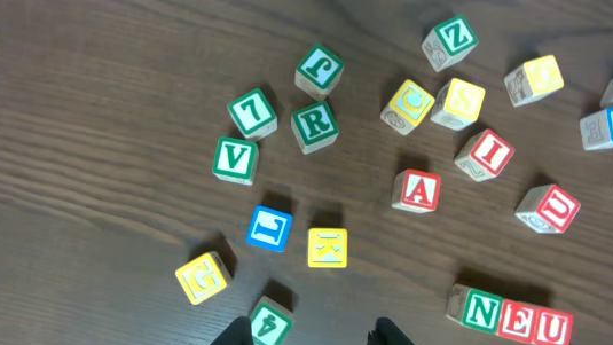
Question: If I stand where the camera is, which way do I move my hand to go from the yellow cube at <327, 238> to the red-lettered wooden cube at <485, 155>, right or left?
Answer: Right

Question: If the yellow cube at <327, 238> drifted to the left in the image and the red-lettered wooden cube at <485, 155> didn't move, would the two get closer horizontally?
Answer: No

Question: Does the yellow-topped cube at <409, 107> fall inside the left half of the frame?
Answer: No

